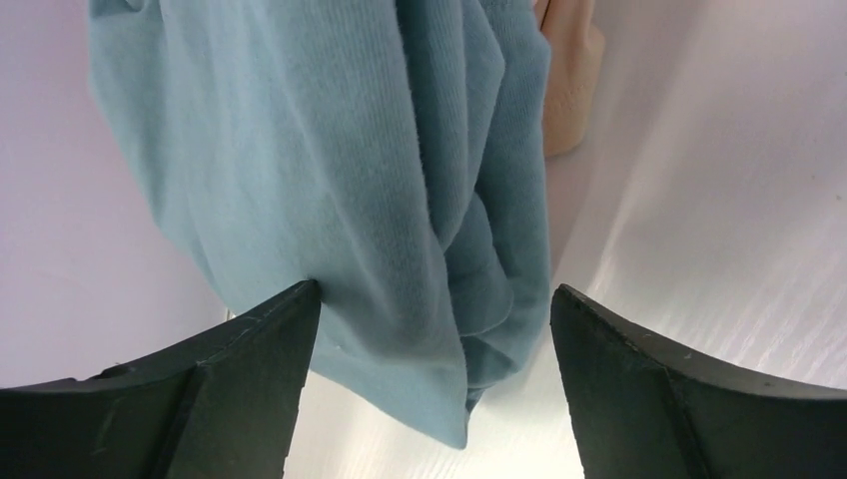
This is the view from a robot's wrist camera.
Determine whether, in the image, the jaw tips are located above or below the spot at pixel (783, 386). Above.
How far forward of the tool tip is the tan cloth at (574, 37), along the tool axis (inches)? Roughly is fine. 3 in.
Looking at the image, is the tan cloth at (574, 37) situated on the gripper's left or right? Right.
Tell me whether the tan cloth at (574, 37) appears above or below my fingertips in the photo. Above.
